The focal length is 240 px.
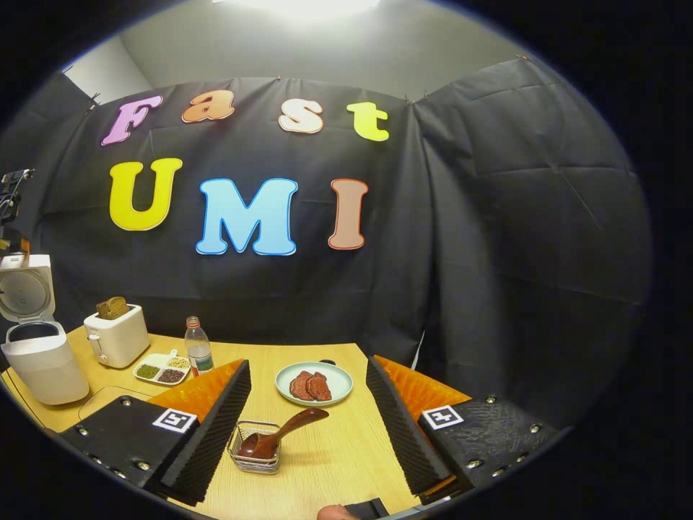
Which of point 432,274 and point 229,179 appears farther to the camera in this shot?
point 432,274

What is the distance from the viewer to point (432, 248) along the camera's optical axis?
34.61 inches

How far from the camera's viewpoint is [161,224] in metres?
0.644

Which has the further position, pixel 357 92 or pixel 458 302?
pixel 357 92

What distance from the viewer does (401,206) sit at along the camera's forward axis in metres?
0.933

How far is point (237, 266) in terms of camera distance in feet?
2.525

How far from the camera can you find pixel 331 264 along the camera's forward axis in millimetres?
899

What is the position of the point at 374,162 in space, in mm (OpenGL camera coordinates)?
(136, 479, -932)

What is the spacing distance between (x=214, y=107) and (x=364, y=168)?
73.1cm

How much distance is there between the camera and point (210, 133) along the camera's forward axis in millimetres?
681

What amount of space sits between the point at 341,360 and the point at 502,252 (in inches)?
25.09

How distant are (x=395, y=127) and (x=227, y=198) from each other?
86.7cm

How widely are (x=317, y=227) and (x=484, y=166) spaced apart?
2.218 feet

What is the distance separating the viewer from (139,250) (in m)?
0.612

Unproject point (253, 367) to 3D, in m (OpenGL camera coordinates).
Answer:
(-0.267, -0.367, -0.588)

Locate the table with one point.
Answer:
[341,462]

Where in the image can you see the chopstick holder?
(254,451)

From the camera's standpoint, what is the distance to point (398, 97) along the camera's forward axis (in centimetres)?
95.2
